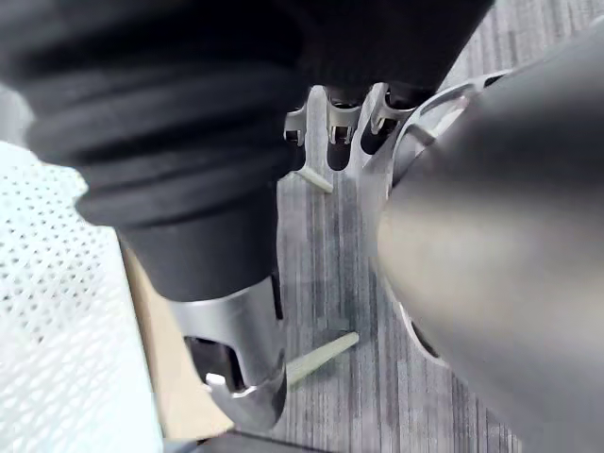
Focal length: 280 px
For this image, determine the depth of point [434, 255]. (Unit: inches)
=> I'd estimate 3.0 inches.
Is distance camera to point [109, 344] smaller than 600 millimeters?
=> Yes
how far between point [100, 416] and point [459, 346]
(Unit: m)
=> Best guess: 0.278 meters.
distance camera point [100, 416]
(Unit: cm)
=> About 23.0 centimeters.
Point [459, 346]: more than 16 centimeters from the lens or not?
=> No
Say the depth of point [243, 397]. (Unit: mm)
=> About 68 millimeters from the camera.
